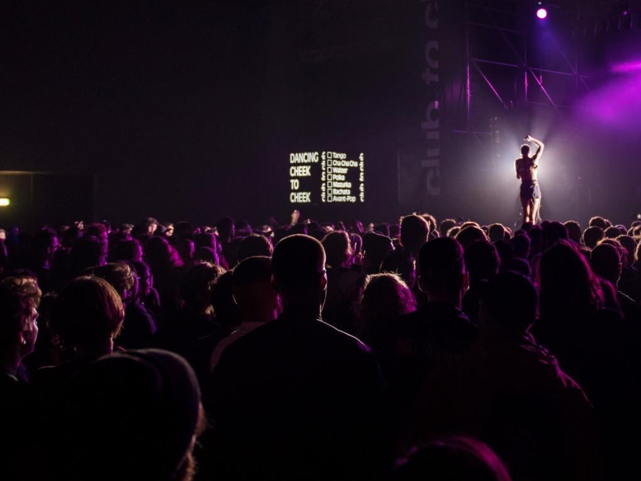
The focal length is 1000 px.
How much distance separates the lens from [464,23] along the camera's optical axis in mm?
13284

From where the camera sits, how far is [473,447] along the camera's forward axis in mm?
1473

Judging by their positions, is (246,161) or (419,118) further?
(246,161)

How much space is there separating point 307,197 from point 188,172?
2.33 metres

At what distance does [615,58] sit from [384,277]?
18.9 meters

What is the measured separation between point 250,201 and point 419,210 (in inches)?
271

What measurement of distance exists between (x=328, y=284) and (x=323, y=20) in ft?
48.8

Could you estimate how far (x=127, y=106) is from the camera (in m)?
19.1

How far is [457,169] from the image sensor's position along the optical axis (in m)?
13.4

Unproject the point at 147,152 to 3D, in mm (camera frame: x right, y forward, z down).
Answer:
(-3188, 19364, -1673)

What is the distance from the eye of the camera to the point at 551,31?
19.8 metres

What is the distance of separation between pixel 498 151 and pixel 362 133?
3.11m

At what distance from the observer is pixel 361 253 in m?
8.23

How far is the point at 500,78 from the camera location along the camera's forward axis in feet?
63.1

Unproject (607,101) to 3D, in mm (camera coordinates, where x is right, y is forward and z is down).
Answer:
(6451, 21866, -3085)

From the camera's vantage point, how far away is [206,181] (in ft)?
66.5

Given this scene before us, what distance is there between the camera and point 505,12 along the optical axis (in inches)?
729

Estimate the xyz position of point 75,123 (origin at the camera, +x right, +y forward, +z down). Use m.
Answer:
(-4.28, 18.42, -2.09)

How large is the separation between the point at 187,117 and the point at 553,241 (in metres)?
13.5
